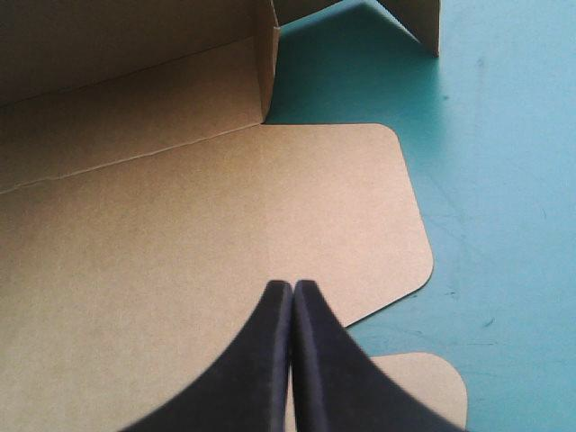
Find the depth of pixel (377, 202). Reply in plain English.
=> The distance between the lens and pixel (377, 202) is 11.2 inches.
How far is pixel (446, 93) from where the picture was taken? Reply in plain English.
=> In this image, the depth of pixel (446, 93) is roughly 12.3 inches.
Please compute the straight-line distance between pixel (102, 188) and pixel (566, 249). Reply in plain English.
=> Going straight from pixel (102, 188) to pixel (566, 249) covers 12.3 inches.
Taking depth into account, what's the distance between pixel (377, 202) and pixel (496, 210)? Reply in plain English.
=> A straight line from pixel (377, 202) to pixel (496, 210) would be 2.7 inches long.
